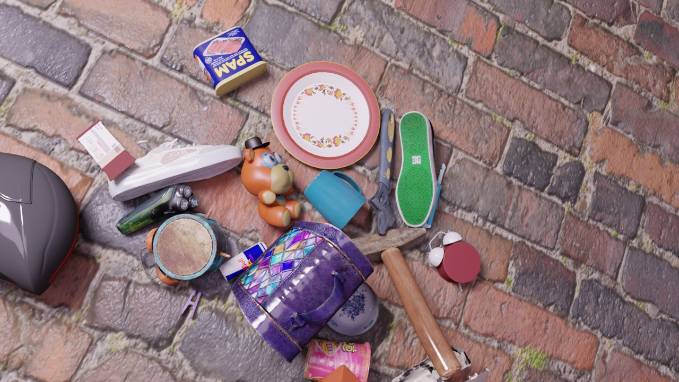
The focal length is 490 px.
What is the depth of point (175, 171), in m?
0.844
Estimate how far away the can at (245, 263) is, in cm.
91.5
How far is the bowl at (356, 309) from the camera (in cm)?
93.3
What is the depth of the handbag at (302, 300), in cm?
83.0
